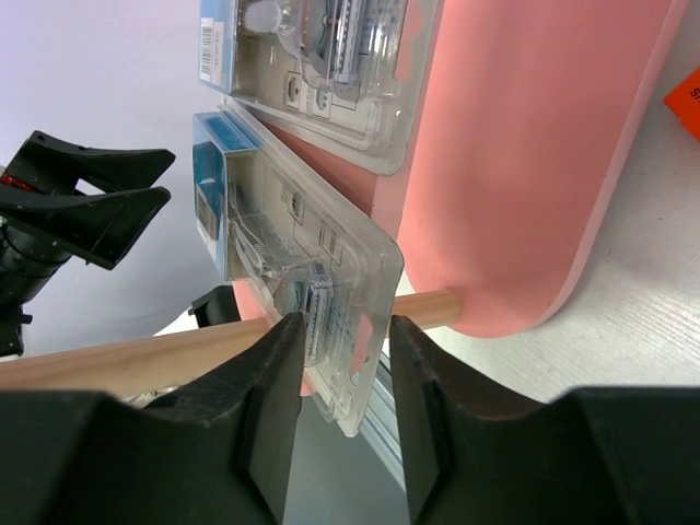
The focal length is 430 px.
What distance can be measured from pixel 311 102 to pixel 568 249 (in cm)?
18.6

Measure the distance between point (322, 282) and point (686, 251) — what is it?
0.698ft

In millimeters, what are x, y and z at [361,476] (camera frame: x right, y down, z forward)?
(17, 273, 544)

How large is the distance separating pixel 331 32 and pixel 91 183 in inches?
13.70

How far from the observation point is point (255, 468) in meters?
0.072

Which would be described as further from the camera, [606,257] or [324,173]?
[606,257]

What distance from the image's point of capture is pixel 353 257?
15.3 centimetres

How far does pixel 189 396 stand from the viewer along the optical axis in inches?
2.99

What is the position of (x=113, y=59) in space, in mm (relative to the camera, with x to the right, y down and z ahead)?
(-362, -311, 657)

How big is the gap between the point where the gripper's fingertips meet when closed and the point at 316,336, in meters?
0.035

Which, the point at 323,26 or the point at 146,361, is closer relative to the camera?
the point at 323,26

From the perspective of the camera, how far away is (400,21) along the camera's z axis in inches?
5.45

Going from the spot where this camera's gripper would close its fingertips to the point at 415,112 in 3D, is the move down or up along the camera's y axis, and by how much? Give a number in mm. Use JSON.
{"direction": "up", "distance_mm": 67}

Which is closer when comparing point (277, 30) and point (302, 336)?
point (302, 336)

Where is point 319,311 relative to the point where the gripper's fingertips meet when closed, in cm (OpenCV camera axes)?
(-0.8, 0.1, 2.2)

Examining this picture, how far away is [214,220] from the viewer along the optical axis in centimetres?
25.2

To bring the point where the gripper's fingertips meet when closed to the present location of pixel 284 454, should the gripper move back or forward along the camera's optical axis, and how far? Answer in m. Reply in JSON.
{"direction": "back", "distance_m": 0.044}

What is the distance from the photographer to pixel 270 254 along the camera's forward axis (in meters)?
0.201

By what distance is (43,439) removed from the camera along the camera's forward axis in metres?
0.032

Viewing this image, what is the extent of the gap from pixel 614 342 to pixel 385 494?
0.354m

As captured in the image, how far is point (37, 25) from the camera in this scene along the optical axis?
596 millimetres

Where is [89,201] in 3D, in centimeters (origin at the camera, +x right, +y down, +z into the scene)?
(-20.6, -4.7, 34.0)

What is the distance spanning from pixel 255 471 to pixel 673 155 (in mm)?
277

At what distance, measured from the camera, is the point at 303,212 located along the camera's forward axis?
0.607 feet

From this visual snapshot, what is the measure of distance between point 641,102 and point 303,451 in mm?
569

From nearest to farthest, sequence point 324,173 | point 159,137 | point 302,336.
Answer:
point 302,336 < point 324,173 < point 159,137

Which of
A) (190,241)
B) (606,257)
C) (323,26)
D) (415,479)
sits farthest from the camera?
(190,241)
